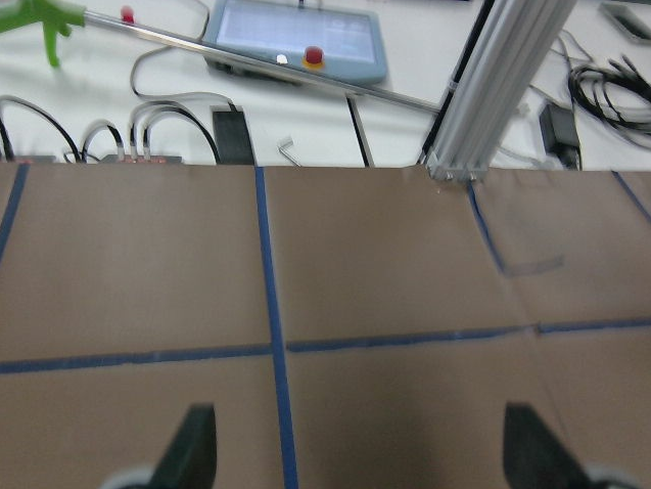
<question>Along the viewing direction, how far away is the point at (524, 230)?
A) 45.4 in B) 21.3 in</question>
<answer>B)</answer>
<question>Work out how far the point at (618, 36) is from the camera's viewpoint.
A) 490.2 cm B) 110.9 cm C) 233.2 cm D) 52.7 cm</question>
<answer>B)</answer>
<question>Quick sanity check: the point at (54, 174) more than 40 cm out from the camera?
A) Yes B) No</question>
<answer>A)</answer>
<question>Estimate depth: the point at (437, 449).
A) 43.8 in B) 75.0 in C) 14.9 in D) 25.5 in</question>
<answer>C)</answer>
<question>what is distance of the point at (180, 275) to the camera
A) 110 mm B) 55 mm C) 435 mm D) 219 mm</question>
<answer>C)</answer>
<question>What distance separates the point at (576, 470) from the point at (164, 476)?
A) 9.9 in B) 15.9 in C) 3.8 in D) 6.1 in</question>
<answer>C)</answer>
